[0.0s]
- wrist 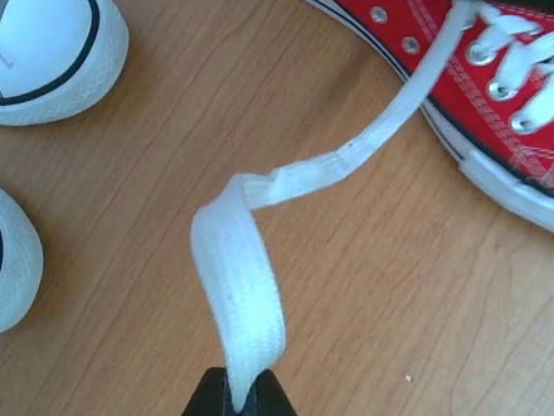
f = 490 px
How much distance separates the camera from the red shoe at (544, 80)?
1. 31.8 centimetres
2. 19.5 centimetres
2
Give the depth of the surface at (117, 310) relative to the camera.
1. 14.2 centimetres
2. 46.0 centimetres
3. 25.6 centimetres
3
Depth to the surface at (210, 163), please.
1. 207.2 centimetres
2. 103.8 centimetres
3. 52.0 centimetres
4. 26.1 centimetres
4
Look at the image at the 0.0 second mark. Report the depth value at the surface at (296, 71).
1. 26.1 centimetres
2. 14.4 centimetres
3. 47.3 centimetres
1
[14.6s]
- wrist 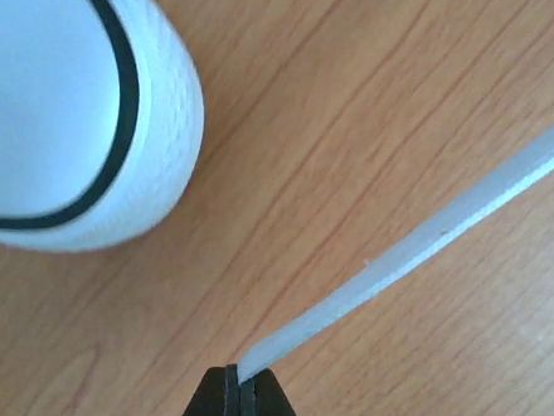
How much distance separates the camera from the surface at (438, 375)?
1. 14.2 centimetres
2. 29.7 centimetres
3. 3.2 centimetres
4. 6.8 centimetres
1
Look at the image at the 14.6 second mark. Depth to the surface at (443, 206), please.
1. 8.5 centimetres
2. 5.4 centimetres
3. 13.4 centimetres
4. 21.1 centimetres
3
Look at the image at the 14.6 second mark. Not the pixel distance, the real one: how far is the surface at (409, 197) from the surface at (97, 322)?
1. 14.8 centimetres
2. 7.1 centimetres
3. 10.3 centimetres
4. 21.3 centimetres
3
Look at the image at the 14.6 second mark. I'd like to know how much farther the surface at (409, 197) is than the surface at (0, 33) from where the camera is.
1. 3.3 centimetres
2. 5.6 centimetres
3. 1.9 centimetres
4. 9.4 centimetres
1
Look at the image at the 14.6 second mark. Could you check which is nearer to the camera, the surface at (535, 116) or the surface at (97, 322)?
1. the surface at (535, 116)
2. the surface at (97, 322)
1
